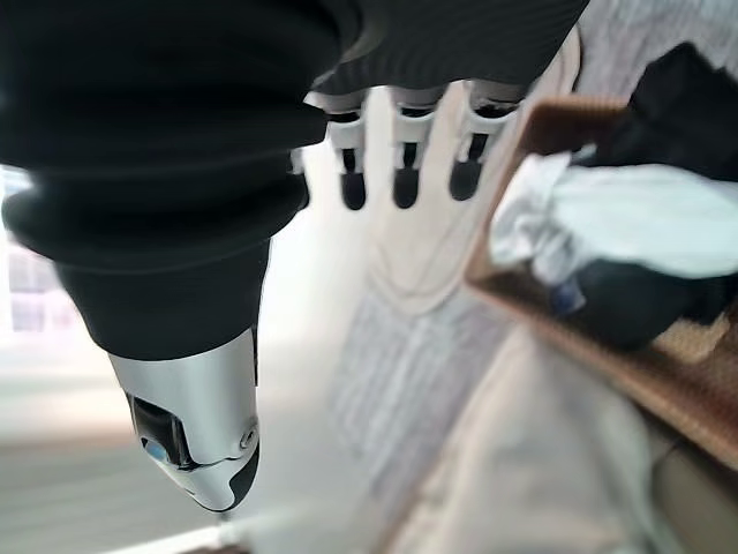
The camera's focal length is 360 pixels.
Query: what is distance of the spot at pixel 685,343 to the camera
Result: 416 millimetres
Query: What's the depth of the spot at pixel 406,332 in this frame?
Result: 1000 millimetres
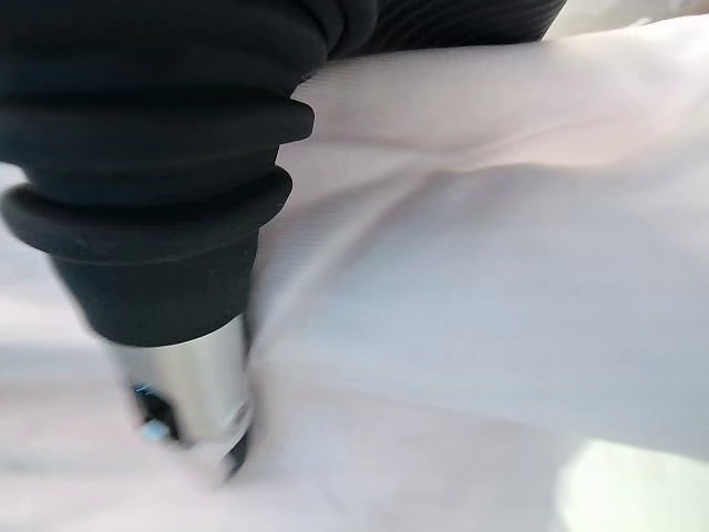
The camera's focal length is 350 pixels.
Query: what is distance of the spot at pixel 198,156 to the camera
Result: 72 millimetres
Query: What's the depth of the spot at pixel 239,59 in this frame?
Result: 68 millimetres
